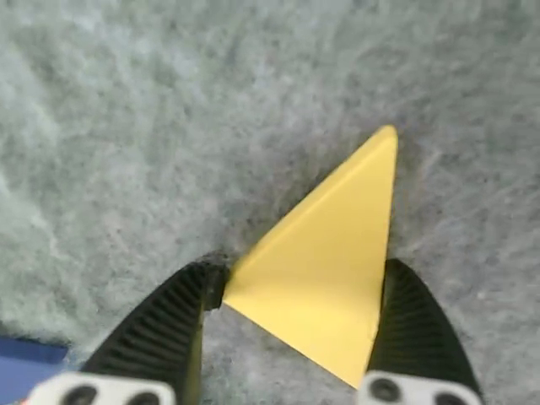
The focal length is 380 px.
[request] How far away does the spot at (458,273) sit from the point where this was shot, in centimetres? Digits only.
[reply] 11.8
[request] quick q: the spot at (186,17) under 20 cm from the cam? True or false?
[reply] true
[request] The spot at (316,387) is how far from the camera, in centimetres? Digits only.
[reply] 14.7
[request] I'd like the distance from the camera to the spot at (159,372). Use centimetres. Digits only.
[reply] 8.0
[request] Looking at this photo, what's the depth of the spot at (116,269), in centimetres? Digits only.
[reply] 12.5
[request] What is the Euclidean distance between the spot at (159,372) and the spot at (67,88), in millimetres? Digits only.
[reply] 72
